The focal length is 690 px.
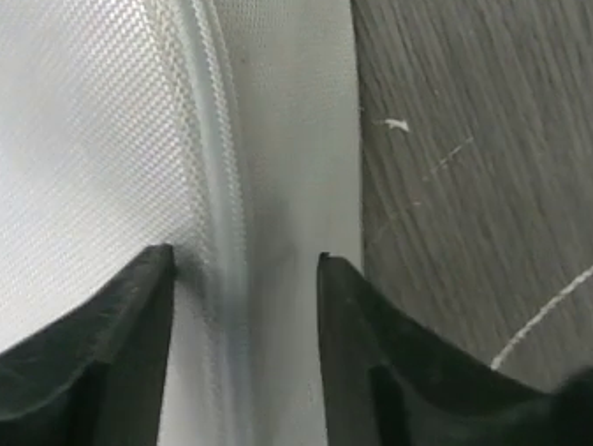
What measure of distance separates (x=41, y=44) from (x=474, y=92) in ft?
0.381

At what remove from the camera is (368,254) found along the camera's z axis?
0.226 meters

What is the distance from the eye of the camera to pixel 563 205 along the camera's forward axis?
19.6 cm

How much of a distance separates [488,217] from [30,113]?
130 millimetres

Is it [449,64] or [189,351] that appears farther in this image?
[449,64]

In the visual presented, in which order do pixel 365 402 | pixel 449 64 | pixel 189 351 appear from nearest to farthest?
pixel 365 402, pixel 189 351, pixel 449 64

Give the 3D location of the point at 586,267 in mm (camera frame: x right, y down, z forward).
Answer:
(81, 12, 200)

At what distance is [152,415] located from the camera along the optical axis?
118mm

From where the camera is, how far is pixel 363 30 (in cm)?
19.9

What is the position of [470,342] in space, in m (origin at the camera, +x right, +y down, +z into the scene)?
(0.055, 0.037, 0.224)

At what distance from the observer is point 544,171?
194 mm

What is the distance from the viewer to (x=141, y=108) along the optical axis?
0.441 ft

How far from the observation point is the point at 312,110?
177 mm

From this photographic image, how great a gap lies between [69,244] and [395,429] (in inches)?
4.19

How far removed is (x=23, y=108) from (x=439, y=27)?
11.2 cm

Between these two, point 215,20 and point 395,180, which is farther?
point 395,180

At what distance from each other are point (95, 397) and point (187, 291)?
0.228 feet

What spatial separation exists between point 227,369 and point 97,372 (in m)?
0.070

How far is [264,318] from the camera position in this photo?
0.155 metres

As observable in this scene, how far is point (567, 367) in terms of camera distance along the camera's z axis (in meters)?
0.214

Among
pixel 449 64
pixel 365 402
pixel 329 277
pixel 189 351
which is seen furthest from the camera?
pixel 449 64

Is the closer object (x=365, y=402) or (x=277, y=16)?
(x=365, y=402)

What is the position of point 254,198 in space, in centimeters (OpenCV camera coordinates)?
(-0.9, -0.5, 14.6)
